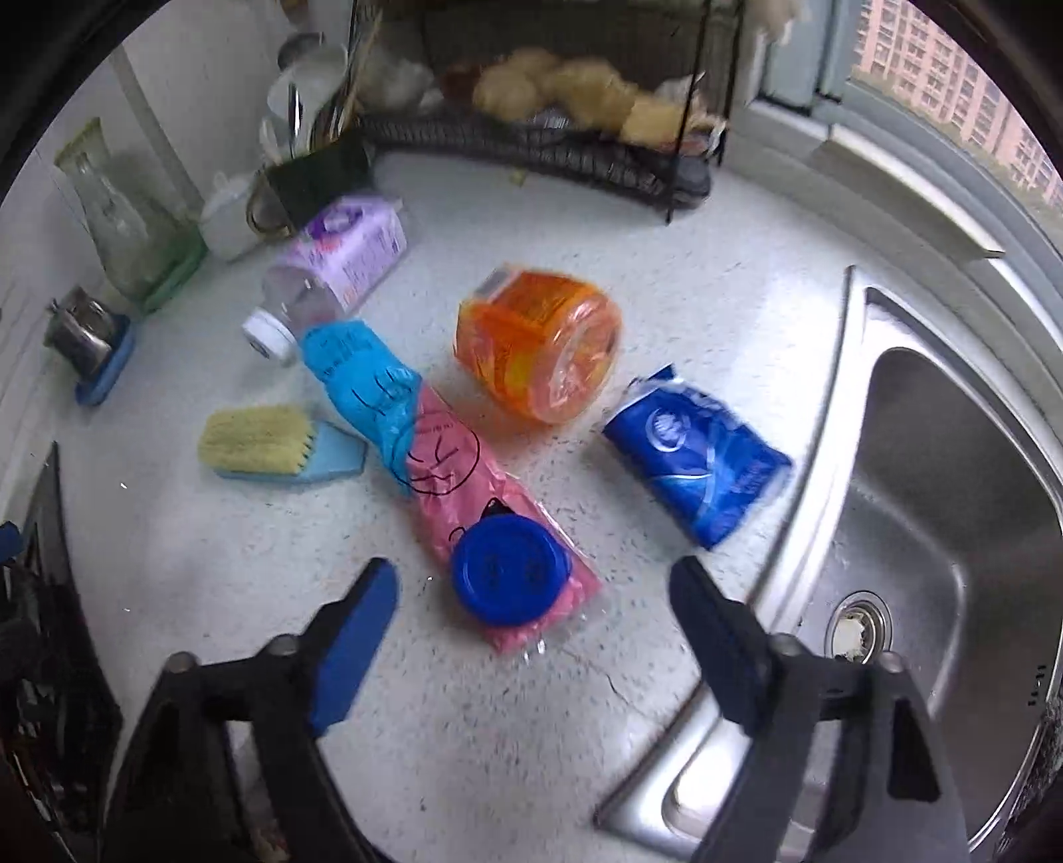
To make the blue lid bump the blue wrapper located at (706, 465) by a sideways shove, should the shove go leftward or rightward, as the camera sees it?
rightward

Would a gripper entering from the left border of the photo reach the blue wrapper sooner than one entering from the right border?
no

